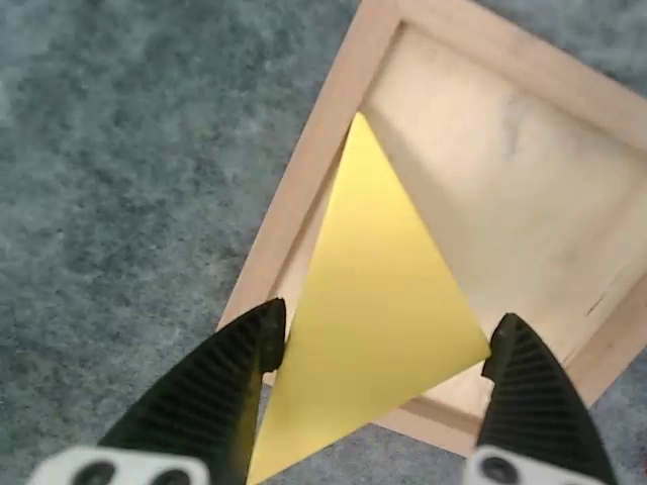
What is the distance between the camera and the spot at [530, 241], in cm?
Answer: Looks like 13.6 centimeters.
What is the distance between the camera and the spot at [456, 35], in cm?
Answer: Looks like 11.2 centimeters.
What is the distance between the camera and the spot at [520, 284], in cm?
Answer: Looks like 14.1 centimeters.
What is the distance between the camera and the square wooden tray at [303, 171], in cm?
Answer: Looks like 12.2 centimeters.
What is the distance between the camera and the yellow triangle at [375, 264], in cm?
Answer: Looks like 11.0 centimeters.
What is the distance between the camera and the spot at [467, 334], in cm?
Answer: Looks like 10.9 centimeters.
